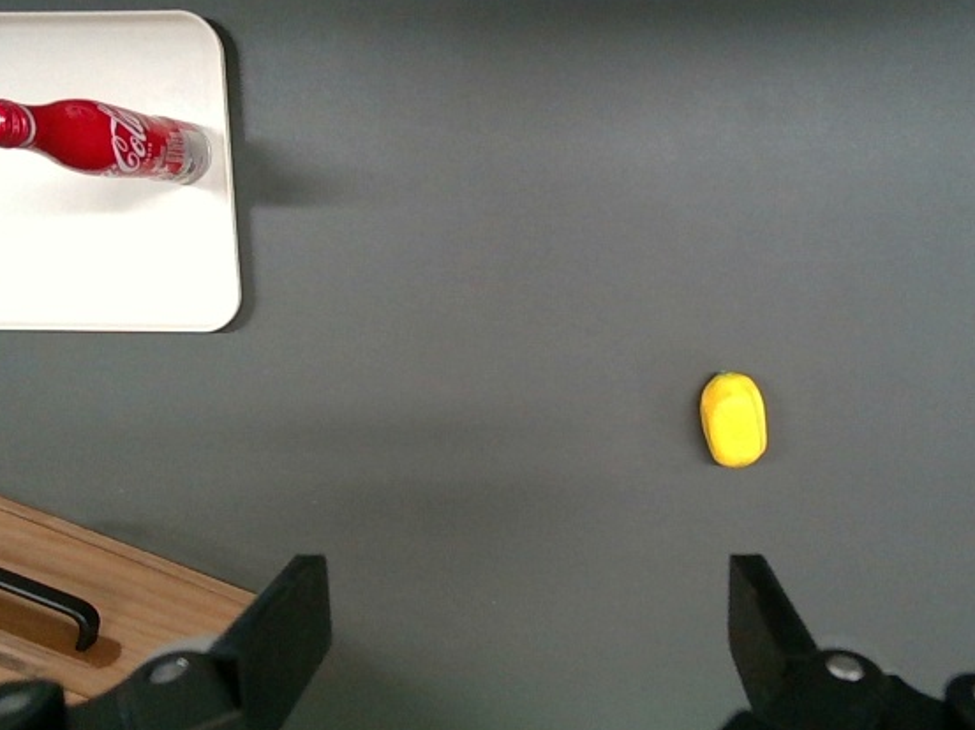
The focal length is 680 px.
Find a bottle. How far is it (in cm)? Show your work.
Location: (94, 138)
Endpoints: (93, 174), (105, 104)
Span in pixels = sqrt((105 - 93)^2 + (174 - 104)^2) = 71 px
Real span ≈ 4.8 cm
Distance = focal length * real span / span in pixels = 680 * 4.8 / 71 = 46.0 cm
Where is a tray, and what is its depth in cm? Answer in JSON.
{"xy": [90, 253], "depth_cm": 58.8}
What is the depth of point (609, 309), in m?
0.575
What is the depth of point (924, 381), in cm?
57.2
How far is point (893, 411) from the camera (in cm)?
57.8
